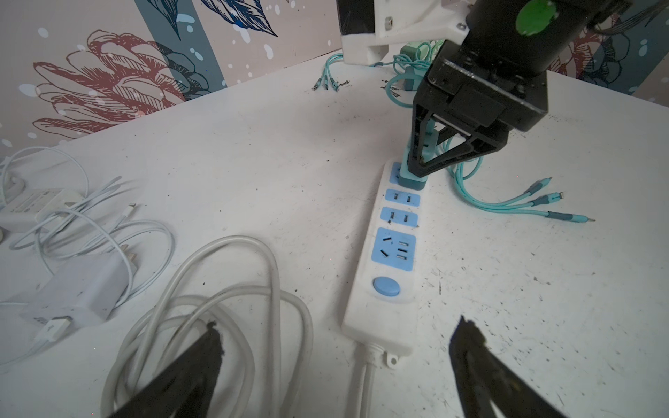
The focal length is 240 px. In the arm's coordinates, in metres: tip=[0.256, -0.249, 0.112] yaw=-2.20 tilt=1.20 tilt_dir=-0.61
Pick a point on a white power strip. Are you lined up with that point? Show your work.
White power strip: at (382, 308)
Where the gripper would land if it went straight down: (336, 380)
Error right in the picture: about 0.035 m
Error up in the picture: about 0.037 m
Picture right, in the arm's axes = (cos(yaw), sin(yaw)) = (cos(-2.20), sin(-2.20)) = (-0.589, -0.808)
Picture up, in the arm's axes = (-sin(yaw), cos(yaw)) = (0.808, -0.589)
Move = error right * picture right + error up * picture up = 0.035 * (-0.589, -0.808) + 0.037 * (0.808, -0.589) = (0.009, -0.050) m
Goal = tip + move = (0.256, -0.249) + (0.009, -0.050) = (0.265, -0.299) m
Length of the move = sqrt(0.009^2 + (-0.050)^2) = 0.051 m
Lined up (within 0.02 m)? 0.051 >= 0.02, so no
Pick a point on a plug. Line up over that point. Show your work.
Plug: at (80, 295)
Where the gripper would land if it went straight down: (336, 380)
Error right in the picture: about -0.198 m
Error up in the picture: about 0.050 m
Picture right, in the arm's axes = (cos(yaw), sin(yaw)) = (cos(-2.20), sin(-2.20)) = (-0.589, -0.808)
Picture up, in the arm's axes = (-sin(yaw), cos(yaw)) = (0.808, -0.589)
Move = error right * picture right + error up * picture up = -0.198 * (-0.589, -0.808) + 0.050 * (0.808, -0.589) = (0.157, 0.131) m
Goal = tip + move = (0.256, -0.249) + (0.157, 0.131) = (0.413, -0.118) m
Length of the move = sqrt(0.157^2 + 0.131^2) = 0.204 m
Lined up before the move (within 0.02 m)? 0.204 >= 0.02, so no
